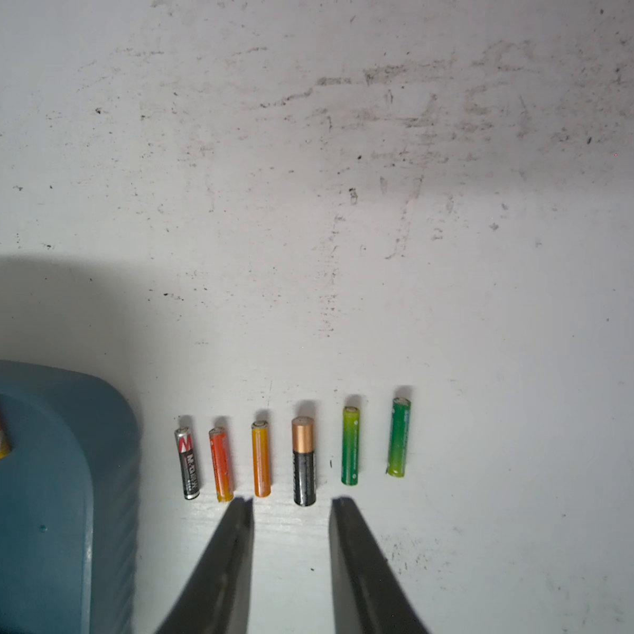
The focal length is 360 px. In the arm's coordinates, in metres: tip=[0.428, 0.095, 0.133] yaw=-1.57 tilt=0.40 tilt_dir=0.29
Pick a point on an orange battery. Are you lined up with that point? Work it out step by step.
Orange battery: at (259, 430)
Spot straight below the gripper: (308, 386)
Error right in the picture ≈ -0.029 m
Error up in the picture ≈ -0.024 m
Picture right, in the arm's axes = (cos(yaw), sin(yaw)) = (cos(-1.57), sin(-1.57)) = (0.001, -1.000)
Picture up, in the arm's axes = (-sin(yaw), cos(yaw)) = (1.000, 0.001)
Move = error right × picture right + error up × picture up = -0.029 × (0.001, -1.000) + (-0.024) × (1.000, 0.001) = (-0.024, 0.029) m
Goal = tip + move = (0.428, 0.095) + (-0.024, 0.029) = (0.404, 0.124) m
Length of the move = √((-0.024)² + 0.029²) = 0.038 m
Lined up (within 0.02 m)? 0.038 ≥ 0.02, so no
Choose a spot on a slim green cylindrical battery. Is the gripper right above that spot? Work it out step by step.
Slim green cylindrical battery: at (351, 415)
Spot straight below the gripper: (308, 386)
Error right in the picture ≈ 0.026 m
Error up in the picture ≈ -0.013 m
Picture right, in the arm's axes = (cos(yaw), sin(yaw)) = (cos(-1.57), sin(-1.57)) = (0.001, -1.000)
Picture up, in the arm's axes = (-sin(yaw), cos(yaw)) = (1.000, 0.001)
Move = error right × picture right + error up × picture up = 0.026 × (0.001, -1.000) + (-0.013) × (1.000, 0.001) = (-0.013, -0.026) m
Goal = tip + move = (0.428, 0.095) + (-0.013, -0.026) = (0.415, 0.069) m
Length of the move = √((-0.013)² + (-0.026)²) = 0.029 m
Lined up (within 0.02 m)? 0.029 ≥ 0.02, so no
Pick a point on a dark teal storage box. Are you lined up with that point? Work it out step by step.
Dark teal storage box: at (47, 511)
Spot straight below the gripper: (308, 386)
Error right in the picture ≈ -0.182 m
Error up in the picture ≈ -0.091 m
Picture right, in the arm's axes = (cos(yaw), sin(yaw)) = (cos(-1.57), sin(-1.57)) = (0.001, -1.000)
Picture up, in the arm's axes = (-sin(yaw), cos(yaw)) = (1.000, 0.001)
Move = error right × picture right + error up × picture up = -0.182 × (0.001, -1.000) + (-0.091) × (1.000, 0.001) = (-0.091, 0.182) m
Goal = tip + move = (0.428, 0.095) + (-0.091, 0.182) = (0.337, 0.277) m
Length of the move = √((-0.091)² + 0.182²) = 0.203 m
Lined up (within 0.02 m)? 0.203 ≥ 0.02, so no
